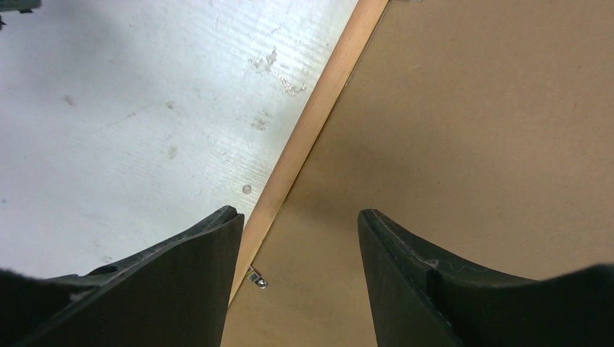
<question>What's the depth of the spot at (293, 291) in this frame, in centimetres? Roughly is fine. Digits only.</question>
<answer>24</answer>
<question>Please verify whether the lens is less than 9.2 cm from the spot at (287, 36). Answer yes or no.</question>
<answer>No.</answer>
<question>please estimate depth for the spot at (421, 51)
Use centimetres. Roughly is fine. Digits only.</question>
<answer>19</answer>
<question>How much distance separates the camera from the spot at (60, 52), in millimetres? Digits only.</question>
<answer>208</answer>
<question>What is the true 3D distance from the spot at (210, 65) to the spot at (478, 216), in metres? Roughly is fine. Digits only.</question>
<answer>0.21</answer>
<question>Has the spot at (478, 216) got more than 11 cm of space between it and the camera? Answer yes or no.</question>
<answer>Yes.</answer>
